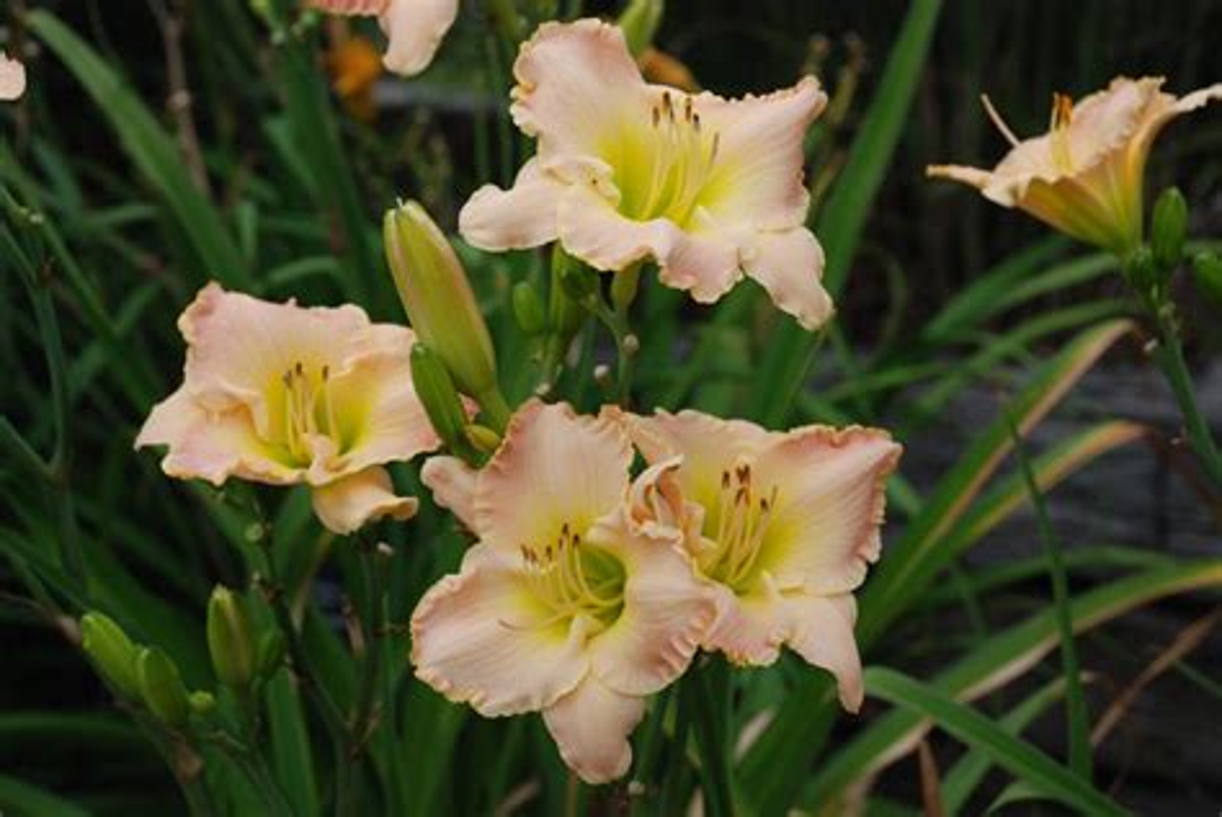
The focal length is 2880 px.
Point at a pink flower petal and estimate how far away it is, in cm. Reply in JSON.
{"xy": [650, 614], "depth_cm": 93.7}
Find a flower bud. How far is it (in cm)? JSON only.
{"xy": [439, 297], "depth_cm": 101.2}
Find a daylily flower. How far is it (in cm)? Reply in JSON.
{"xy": [560, 588], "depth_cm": 97.5}
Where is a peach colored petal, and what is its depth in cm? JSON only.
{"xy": [259, 346], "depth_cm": 103.8}
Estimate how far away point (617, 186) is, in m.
1.04
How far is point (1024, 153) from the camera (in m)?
1.15
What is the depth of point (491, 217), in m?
0.99
